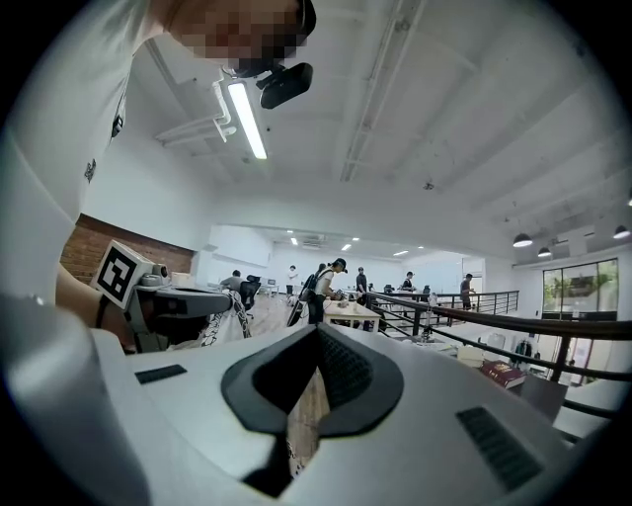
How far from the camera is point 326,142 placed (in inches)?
89.34

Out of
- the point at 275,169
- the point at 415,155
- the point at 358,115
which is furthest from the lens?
the point at 275,169

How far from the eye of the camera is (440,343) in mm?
834

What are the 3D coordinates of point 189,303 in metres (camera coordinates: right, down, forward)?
(-0.168, 0.070, 0.151)

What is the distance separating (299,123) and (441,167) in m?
2.942

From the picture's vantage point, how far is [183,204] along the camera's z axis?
2.145m

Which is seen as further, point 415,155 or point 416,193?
point 416,193

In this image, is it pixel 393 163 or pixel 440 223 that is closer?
pixel 393 163

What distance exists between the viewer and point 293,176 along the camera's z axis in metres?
3.232

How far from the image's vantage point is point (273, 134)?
2102mm

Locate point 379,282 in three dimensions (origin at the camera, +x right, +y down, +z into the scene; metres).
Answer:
(2.176, 1.134, 5.005)

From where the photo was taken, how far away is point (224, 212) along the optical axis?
3.047m

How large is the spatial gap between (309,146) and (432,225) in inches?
133.05

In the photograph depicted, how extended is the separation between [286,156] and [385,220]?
8.228 ft

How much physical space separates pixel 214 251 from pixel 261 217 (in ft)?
5.814

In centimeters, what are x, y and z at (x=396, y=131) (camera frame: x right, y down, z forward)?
(128.4, -194.9, 189.9)

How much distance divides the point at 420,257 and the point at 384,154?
4272mm

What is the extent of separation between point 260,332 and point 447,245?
4.861 metres

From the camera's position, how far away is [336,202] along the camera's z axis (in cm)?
314.9

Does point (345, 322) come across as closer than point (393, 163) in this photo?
No

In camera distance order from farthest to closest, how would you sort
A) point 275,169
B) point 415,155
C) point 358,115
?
1. point 275,169
2. point 415,155
3. point 358,115

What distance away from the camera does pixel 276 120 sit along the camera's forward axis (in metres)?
1.819

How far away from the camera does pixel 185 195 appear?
84.46 inches
